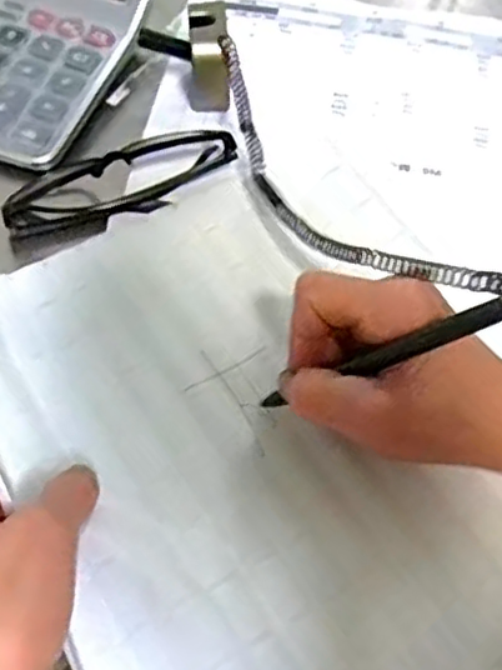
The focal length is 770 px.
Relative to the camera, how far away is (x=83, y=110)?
0.456 m

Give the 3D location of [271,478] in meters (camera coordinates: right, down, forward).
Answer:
(0.009, 0.066, 0.350)

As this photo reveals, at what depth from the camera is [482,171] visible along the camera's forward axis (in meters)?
0.467

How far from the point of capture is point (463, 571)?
328 millimetres

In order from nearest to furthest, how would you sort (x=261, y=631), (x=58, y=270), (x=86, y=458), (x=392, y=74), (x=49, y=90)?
(x=261, y=631)
(x=86, y=458)
(x=58, y=270)
(x=49, y=90)
(x=392, y=74)

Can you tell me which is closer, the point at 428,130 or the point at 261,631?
the point at 261,631

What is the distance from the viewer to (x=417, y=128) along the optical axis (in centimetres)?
48.8

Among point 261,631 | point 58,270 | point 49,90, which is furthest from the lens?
point 49,90

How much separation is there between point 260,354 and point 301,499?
0.260 ft

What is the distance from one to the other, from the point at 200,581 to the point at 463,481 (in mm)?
130

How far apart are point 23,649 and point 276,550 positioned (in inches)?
4.66

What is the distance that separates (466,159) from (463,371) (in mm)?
201

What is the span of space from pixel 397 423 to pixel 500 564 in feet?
0.277

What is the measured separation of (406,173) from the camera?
46.2 centimetres

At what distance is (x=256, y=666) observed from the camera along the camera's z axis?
0.294 m

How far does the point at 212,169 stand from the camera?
454mm

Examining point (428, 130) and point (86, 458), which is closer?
point (86, 458)

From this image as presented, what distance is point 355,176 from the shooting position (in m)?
0.455

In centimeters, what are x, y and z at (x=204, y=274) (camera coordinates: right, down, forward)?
(-2.5, -3.2, 41.1)

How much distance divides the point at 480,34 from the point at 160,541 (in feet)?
1.333

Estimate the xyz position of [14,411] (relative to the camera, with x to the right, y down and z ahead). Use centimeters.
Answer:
(-10.7, 3.5, 34.2)

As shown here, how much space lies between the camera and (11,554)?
259 mm

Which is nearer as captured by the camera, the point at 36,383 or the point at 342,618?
the point at 342,618
